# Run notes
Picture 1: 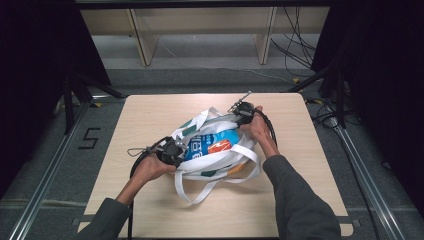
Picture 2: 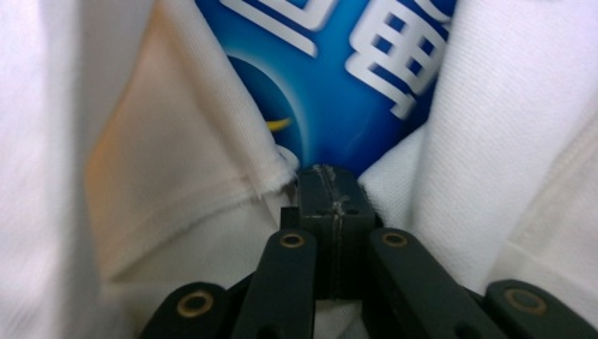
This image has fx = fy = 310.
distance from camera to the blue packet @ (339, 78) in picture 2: 13.0 cm
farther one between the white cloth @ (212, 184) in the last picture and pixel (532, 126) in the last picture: the white cloth @ (212, 184) in the last picture
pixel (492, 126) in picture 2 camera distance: 8.1 cm
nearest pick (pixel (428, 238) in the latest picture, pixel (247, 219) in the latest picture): pixel (428, 238) in the latest picture
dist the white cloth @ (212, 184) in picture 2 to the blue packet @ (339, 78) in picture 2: 6.9 cm
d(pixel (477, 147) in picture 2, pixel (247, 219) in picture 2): 8.3 cm
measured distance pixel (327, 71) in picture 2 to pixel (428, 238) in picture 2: 7.9 cm
